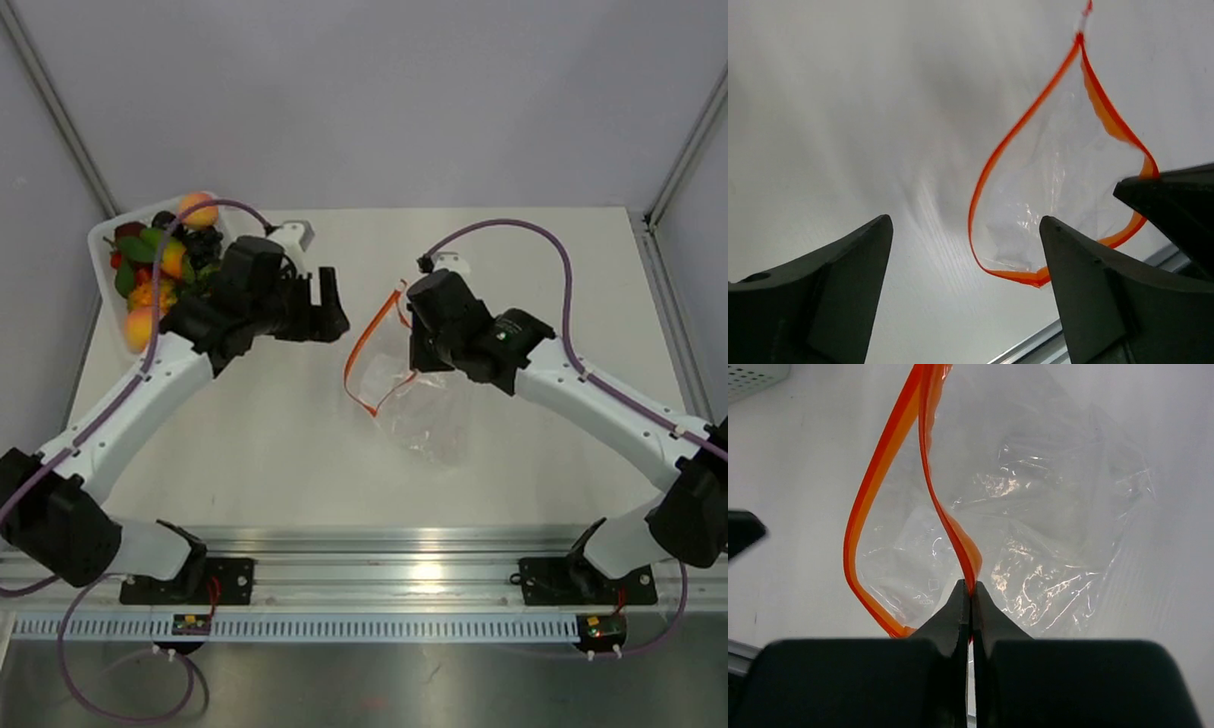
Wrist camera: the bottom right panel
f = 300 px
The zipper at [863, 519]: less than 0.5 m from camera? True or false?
True.
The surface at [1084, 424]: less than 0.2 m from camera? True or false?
False.
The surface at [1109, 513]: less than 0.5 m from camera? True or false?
True.
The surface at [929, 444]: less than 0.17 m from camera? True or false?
False.
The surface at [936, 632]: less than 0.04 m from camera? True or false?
False.
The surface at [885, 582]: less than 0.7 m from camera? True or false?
True.
